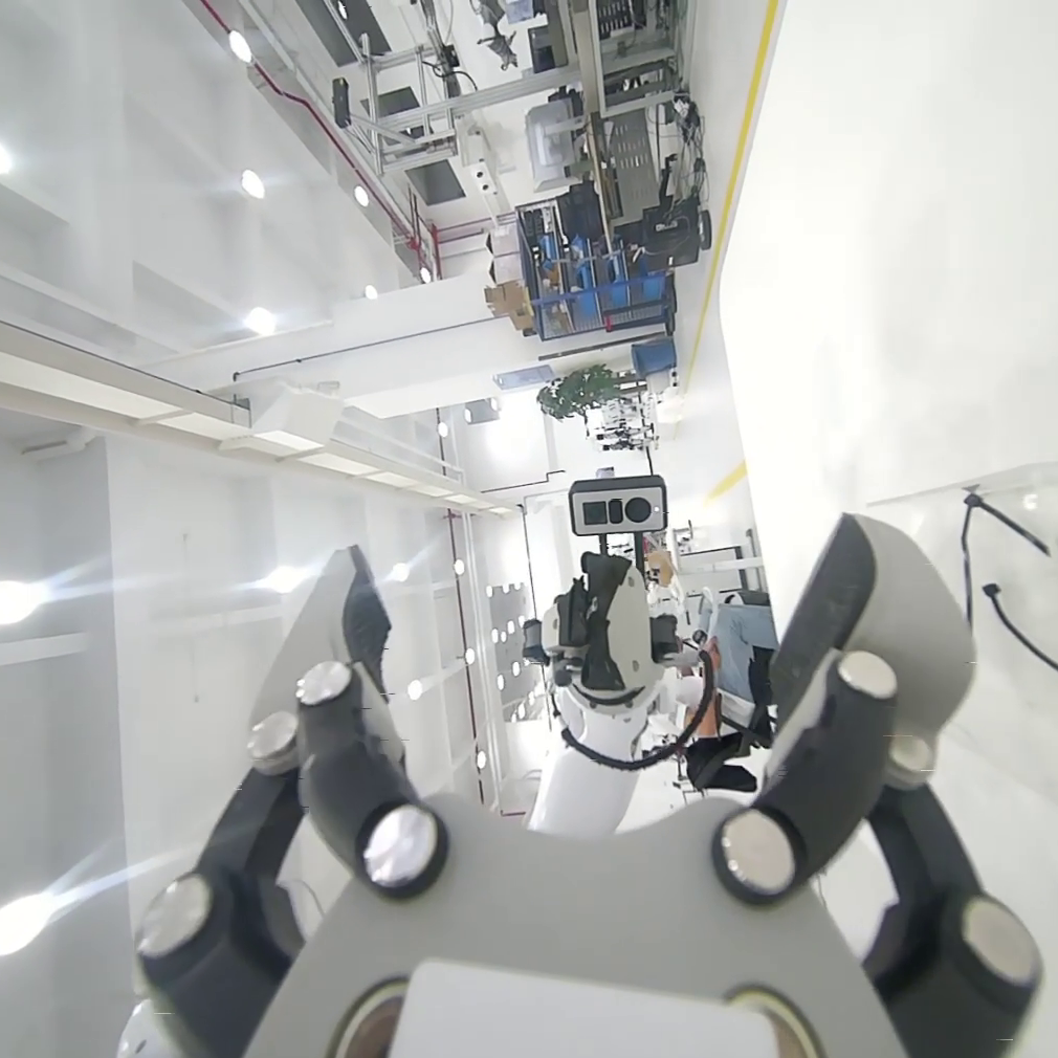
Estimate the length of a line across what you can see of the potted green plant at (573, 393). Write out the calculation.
True size ≈ 105.4 cm
Edge pixels: (540, 406), (616, 377)
Size in pixels = √((616 - 540)² + (406 - 377)²) = 81 px
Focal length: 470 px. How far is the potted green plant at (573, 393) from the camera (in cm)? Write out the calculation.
Distance = focal length · true size / size in pixels = 470 · 105.4 / 81 = 611.6 cm
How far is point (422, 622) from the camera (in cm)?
640.2
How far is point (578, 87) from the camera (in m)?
3.727
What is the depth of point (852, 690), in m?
0.070
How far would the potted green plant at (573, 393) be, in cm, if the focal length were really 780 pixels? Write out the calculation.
Distance = focal length · true size / size in pixels = 780 · 105.4 / 81 = 1015.0 cm
